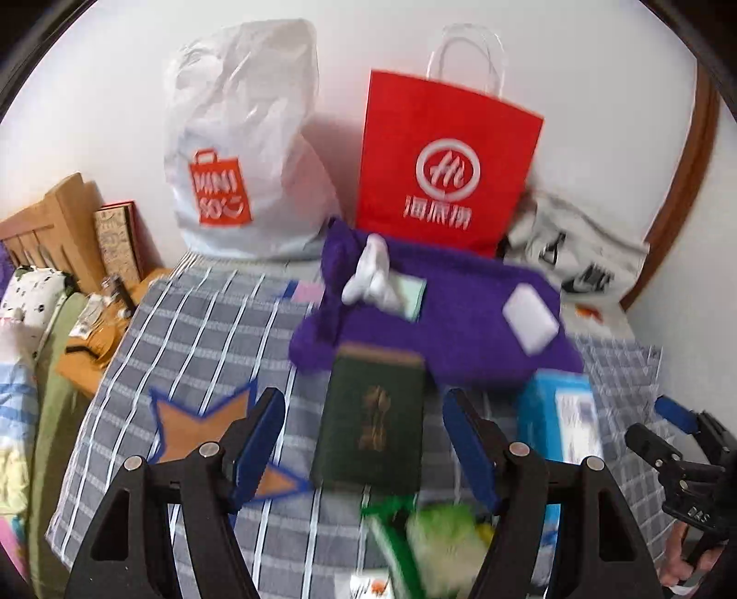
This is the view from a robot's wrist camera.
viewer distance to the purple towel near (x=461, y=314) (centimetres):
36.3
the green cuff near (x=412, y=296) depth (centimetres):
36.0
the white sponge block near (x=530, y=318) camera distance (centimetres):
33.8
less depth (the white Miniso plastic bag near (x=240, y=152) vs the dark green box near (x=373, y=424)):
dark green box
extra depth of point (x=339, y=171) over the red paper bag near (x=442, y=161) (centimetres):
11.6
